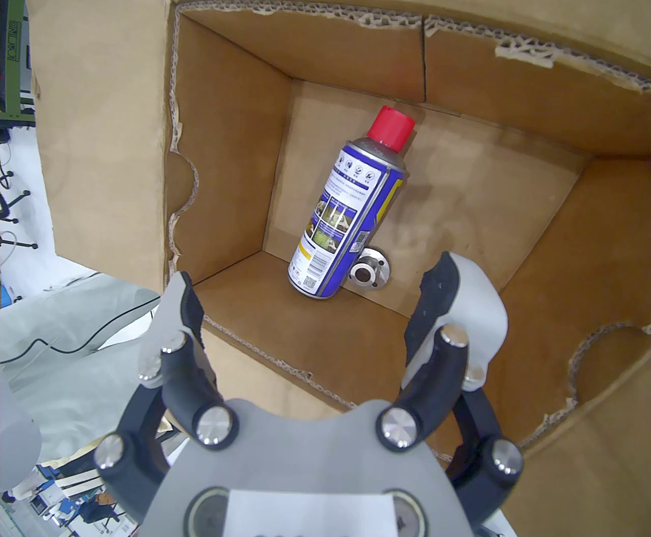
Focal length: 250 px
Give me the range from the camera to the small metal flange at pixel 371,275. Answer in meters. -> 0.282 m
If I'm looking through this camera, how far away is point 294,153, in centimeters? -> 28.7 cm
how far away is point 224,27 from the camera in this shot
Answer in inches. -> 5.8 in
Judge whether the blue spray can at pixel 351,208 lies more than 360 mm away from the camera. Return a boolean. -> False
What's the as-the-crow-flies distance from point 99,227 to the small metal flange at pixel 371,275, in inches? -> 10.6 in
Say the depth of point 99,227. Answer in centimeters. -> 20.7 cm
